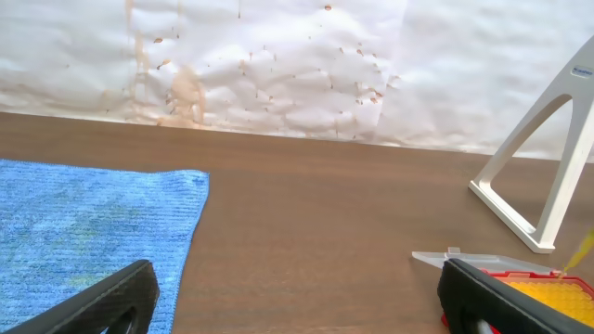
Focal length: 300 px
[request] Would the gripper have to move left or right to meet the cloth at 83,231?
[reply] Left.
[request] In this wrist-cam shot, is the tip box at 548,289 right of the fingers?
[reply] Yep.
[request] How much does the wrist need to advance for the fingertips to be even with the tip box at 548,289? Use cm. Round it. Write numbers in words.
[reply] Thirteen centimetres.
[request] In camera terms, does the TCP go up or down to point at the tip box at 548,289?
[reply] Down.
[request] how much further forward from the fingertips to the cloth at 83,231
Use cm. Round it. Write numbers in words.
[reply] Seventeen centimetres.
